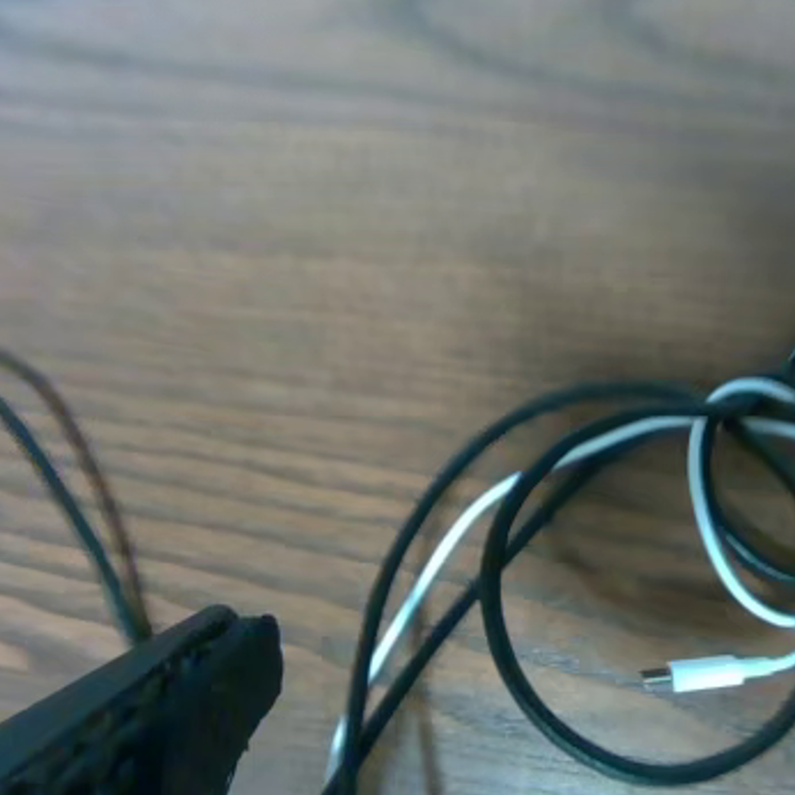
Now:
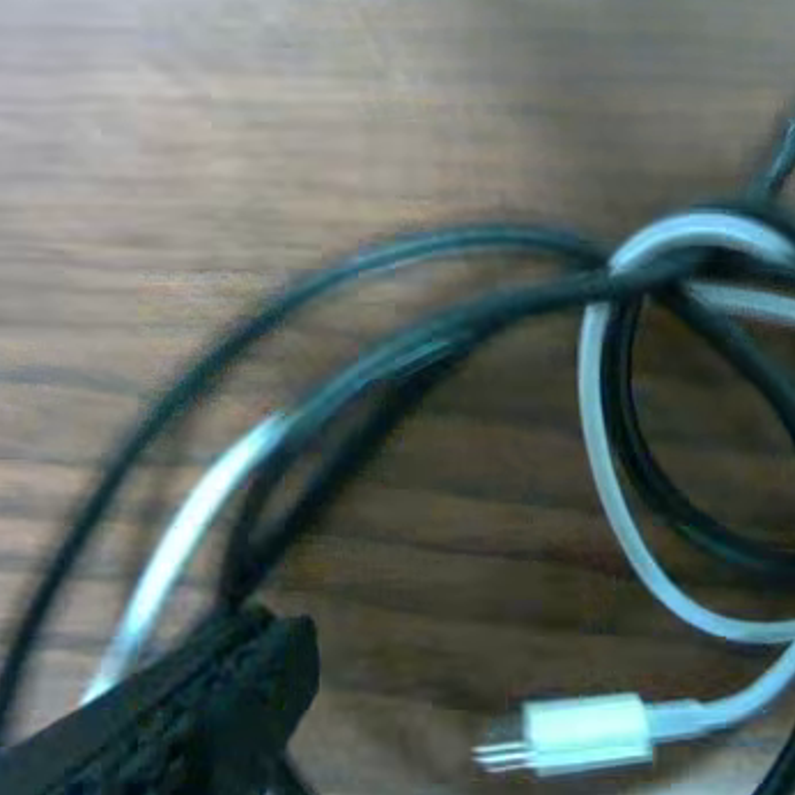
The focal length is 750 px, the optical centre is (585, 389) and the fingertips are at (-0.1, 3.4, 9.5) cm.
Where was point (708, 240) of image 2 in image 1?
[755, 393]
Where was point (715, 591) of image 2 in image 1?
[773, 600]
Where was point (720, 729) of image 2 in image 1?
[778, 672]
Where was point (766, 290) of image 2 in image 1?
[789, 422]
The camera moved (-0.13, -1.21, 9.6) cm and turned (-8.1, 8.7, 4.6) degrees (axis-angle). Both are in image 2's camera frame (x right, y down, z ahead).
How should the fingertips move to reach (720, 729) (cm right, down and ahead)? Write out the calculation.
In image 1: (778, 672)
Lens distortion: small
Corrected for the turn = (778, 672) rotated by (8.1, -8.7, -4.6) degrees = (671, 540)
Disparity in y = 540 − 729 = -189 px
Pixels from centre = 540 − 389 = 151 px
Depth = (focal length × move down − pixels from centre × move ahead) ÷ disparity = (750 × (-1.21) − 151 × 9.6) ÷ (-189) = (-907.5 − 1449.6) ÷ (-189) = -2357.1 ÷ (-189) = 12.5 cm
Right of the camera = (x − centre x) × depth ÷ focal length = (720 − 585) × 12.5 ÷ 750 = 2.2 cm
Down from the camera = (y − centre y) × depth ÷ focal length = (729 − 389) × 12.5 ÷ 750 = 5.7 cm
Offset = (right, down, depth) − fingertips = (2.2, 5.7, 12.5) − (-0.1, 3.4, 9.5) = (2.3, 2.3, 3.0) cm
Would the fingertips close on that exact spot? no
